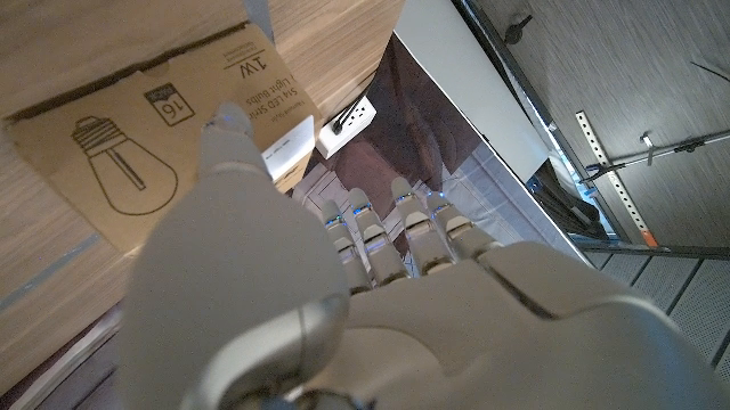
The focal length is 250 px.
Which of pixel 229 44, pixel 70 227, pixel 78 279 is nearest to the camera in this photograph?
pixel 229 44

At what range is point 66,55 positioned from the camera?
0.425ft

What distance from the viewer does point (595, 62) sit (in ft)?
3.775

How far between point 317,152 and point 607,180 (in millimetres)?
1730

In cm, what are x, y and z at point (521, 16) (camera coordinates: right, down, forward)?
(79.8, -90.2, 126.2)

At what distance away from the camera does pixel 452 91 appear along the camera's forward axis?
148.0 centimetres

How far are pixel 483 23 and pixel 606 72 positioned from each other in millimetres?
645

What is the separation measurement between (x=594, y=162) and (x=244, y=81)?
190.6 centimetres

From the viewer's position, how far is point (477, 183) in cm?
66.5

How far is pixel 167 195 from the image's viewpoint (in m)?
0.154

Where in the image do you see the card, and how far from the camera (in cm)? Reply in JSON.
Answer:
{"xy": [290, 144], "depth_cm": 18.9}

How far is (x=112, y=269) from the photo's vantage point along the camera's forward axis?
0.363m

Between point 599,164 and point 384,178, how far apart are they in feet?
5.035

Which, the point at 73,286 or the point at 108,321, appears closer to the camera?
the point at 73,286

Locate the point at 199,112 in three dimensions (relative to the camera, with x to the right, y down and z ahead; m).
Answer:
(-0.108, -0.062, 0.168)

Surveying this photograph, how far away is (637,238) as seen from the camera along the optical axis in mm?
1512

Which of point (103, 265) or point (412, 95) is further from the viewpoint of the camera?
point (412, 95)

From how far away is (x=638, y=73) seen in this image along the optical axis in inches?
41.95
